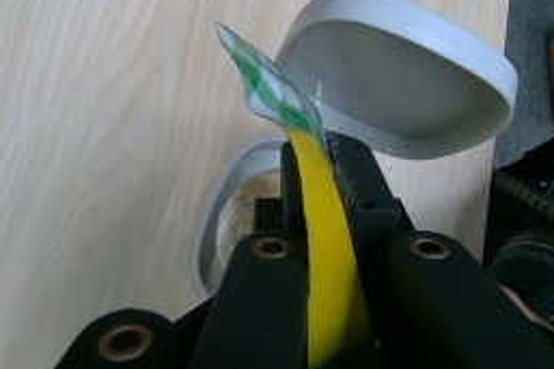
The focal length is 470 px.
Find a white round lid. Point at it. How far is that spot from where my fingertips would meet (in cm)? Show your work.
Where the fingertips would meet: pixel (320, 173), depth ≈ 11.4 cm
White round lid: pixel (408, 83), depth ≈ 15.9 cm
Ahead = object depth − fingertip depth = 15.9 − 11.4 = 4.5 cm
Right of the fingertips ≈ 3.4 cm
Down from the fingertips ≈ -2.8 cm
Straight-line distance = √(ahead² + right² + down²) = √(4.5² + 3.4² + (-2.8)²) = 6.3 cm
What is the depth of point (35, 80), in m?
0.274
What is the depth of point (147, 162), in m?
0.279
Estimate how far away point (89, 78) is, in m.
0.281
